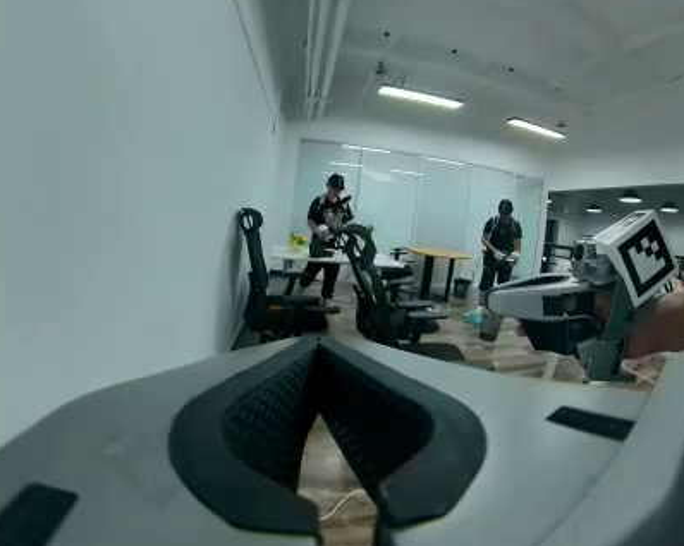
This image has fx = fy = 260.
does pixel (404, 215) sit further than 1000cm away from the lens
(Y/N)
N.

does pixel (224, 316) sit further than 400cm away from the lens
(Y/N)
N.

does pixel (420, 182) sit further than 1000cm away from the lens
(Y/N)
N.

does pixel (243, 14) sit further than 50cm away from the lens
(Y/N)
Y.

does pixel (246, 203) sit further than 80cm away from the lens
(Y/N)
Y.

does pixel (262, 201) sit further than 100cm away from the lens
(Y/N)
Y.

